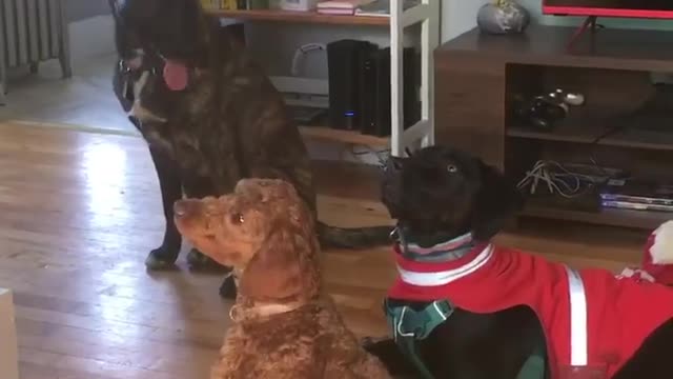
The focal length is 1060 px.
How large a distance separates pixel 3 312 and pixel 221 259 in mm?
446

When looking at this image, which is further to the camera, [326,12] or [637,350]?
[326,12]

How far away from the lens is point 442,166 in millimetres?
2225

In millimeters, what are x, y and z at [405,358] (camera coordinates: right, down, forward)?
(162, 398, 2506)

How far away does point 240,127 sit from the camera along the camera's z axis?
3.17 metres

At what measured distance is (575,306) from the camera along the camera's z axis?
85.8 inches

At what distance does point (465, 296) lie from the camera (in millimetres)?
2195

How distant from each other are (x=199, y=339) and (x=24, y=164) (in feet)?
6.10

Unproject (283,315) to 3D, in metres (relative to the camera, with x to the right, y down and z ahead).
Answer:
(-0.09, 0.22, 1.85)

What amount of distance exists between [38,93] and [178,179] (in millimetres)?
2633

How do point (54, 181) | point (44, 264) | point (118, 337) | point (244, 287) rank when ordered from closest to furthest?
point (244, 287) < point (118, 337) < point (44, 264) < point (54, 181)

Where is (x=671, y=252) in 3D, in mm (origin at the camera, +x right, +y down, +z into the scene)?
(695, 130, 2205)

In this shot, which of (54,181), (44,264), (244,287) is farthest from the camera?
(54,181)

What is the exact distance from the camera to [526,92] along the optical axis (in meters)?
3.56

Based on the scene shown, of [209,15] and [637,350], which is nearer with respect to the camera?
[637,350]

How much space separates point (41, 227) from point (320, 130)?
3.43ft

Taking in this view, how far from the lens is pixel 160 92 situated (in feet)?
9.78

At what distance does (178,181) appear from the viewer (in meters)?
3.22

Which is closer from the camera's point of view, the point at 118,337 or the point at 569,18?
the point at 118,337

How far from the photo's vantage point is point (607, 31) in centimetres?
359

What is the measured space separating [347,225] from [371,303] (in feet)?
2.12

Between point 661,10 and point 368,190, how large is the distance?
4.10 feet

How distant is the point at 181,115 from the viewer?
301 centimetres
